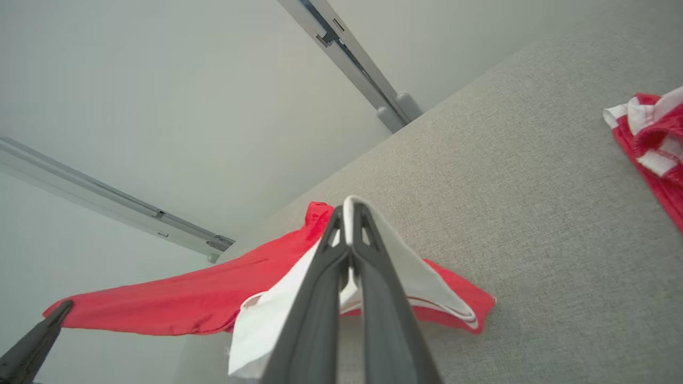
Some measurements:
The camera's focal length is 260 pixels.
Which is nearer to the camera, would you say: point (572, 285) or point (113, 103)?
=> point (572, 285)
Please compute the straight-line distance between point (572, 285) and point (113, 103). [mm] Number only.
=> 1078
Is point (225, 184) less than 700 mm out from the lens? Return a boolean.
=> False
Give the depth of point (631, 212) relative to the camera. [mm] Number only.
=> 189
How far back is point (242, 86) relative to point (581, 17), as seen by the camera in mm? Number only.
=> 415
Let me know the depth of point (136, 22). [mm] Number only.
=> 614
Distance, point (136, 22) to point (225, 184) in mm? Number only.
=> 566
